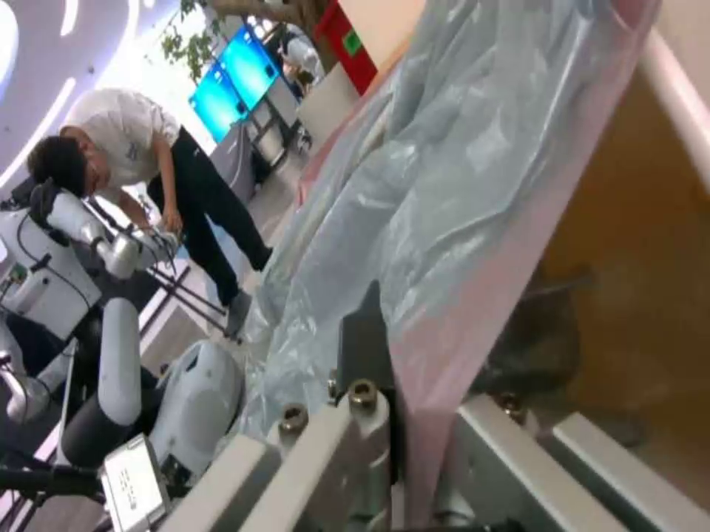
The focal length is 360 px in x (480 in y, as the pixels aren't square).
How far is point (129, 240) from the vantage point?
120.5cm

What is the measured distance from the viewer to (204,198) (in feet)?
6.46

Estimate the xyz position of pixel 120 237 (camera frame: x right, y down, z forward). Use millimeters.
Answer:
(-789, -76, 1201)

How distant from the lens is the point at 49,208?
3.980 ft

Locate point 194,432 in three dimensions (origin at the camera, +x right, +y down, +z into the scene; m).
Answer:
(-0.529, 0.409, 1.178)

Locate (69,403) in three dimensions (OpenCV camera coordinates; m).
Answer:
(-0.954, 0.340, 1.188)

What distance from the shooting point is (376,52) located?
2.495 ft

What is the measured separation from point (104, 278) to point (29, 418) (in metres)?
0.42

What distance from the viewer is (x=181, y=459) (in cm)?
113.6

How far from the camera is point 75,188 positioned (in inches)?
52.81

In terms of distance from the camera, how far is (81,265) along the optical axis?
4.326 ft

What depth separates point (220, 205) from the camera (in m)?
2.03

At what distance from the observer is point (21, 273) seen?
1.18m
